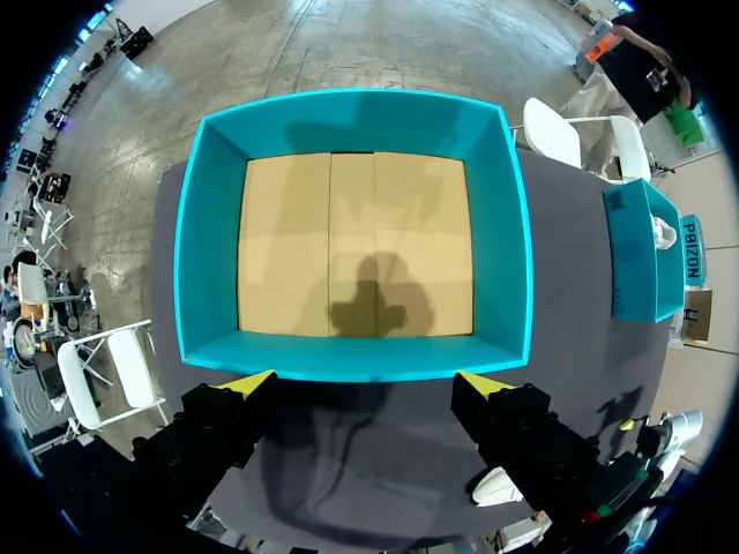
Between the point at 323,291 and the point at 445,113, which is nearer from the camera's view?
the point at 445,113

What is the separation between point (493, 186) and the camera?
0.26m

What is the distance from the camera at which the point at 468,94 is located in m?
1.16

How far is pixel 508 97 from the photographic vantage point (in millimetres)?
1160

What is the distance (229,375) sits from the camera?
341mm

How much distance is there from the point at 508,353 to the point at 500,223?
0.495 ft

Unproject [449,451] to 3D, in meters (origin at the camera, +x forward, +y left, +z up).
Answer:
(0.344, -0.148, -0.304)

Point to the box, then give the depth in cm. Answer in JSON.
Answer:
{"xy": [360, 357], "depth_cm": 25.2}

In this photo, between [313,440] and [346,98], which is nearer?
[346,98]

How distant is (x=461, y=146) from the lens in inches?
11.71

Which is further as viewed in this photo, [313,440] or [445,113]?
[313,440]

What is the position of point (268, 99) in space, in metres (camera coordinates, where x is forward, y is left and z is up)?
(0.206, 0.114, 0.212)

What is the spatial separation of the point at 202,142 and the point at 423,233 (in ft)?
1.07

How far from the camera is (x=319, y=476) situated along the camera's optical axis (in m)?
0.34

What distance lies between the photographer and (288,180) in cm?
33.8

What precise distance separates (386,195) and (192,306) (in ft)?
0.97

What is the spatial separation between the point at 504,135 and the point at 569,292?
0.33m

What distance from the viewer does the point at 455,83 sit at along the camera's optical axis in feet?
3.78

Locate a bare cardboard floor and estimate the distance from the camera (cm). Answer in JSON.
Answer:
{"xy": [353, 242], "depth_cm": 33.9}
